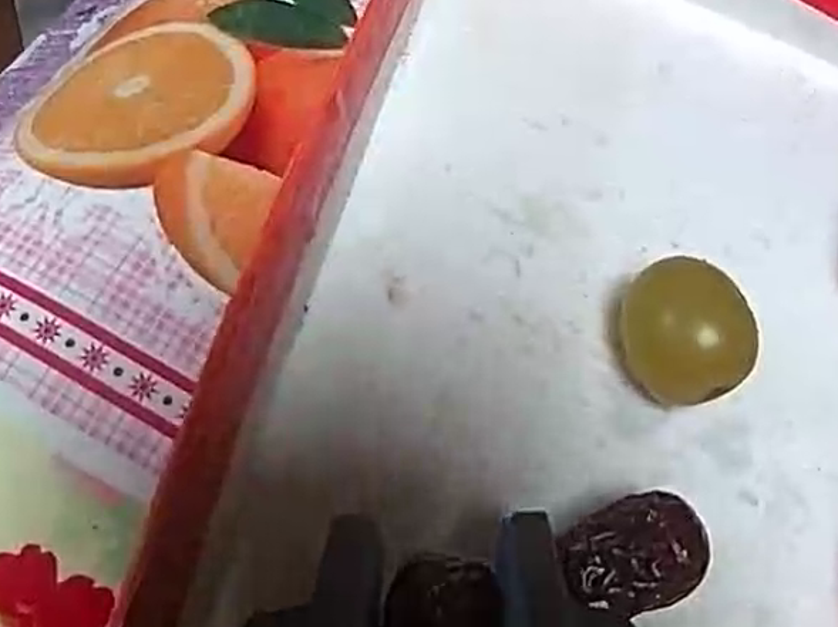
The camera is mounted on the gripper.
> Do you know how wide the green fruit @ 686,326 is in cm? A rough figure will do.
2 centimetres
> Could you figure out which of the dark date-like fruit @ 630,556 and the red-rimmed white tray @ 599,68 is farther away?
the red-rimmed white tray
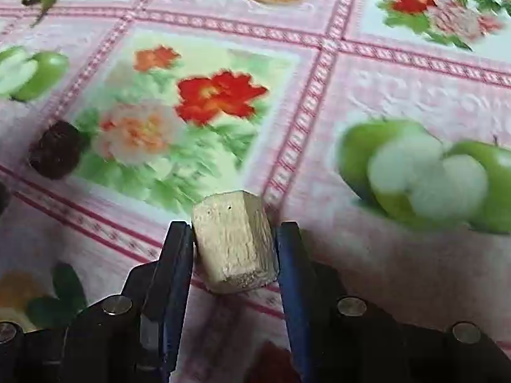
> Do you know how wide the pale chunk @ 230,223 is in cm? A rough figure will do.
2 centimetres
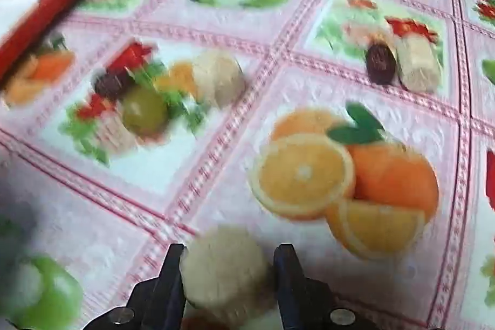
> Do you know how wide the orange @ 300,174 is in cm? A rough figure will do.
5 centimetres
